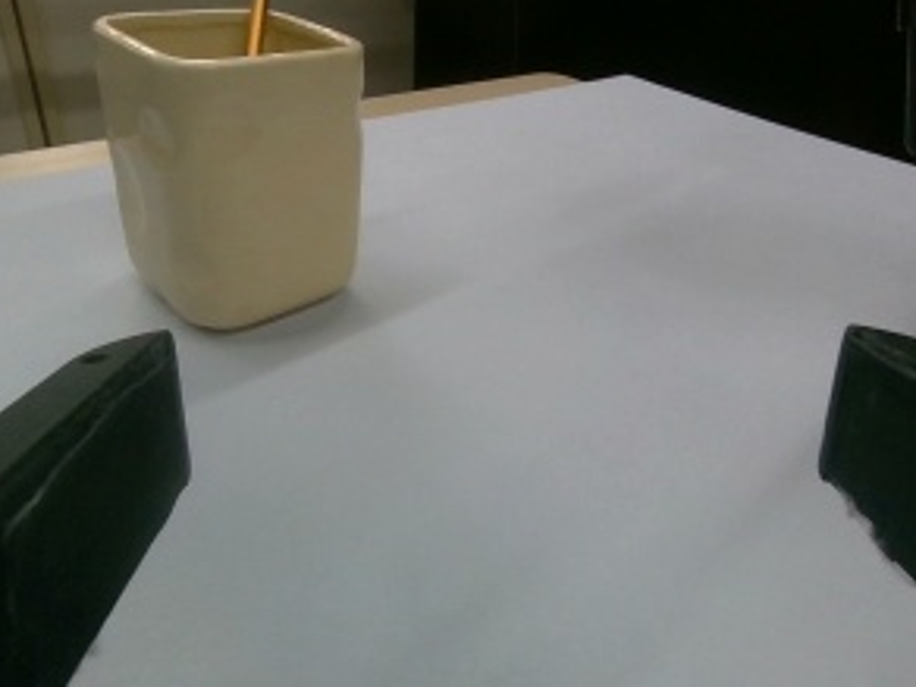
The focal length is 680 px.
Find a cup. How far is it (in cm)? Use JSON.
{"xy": [233, 127], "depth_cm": 23.1}
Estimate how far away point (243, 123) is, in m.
0.232
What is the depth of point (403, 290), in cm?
32.3
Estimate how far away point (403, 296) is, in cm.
31.8
